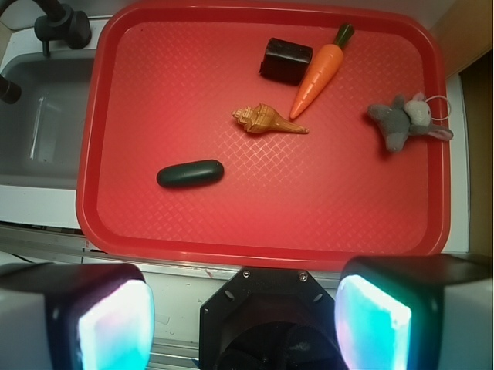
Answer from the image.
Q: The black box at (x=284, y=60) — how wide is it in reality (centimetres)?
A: That'd be about 4.7 centimetres.
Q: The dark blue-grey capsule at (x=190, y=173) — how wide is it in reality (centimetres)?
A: That'd be about 2.7 centimetres.
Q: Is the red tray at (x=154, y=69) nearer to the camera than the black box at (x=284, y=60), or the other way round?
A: The black box is nearer.
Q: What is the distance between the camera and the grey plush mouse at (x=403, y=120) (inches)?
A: Approximately 10.5 inches.
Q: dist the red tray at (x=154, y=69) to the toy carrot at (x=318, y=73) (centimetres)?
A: approx 19.6 centimetres
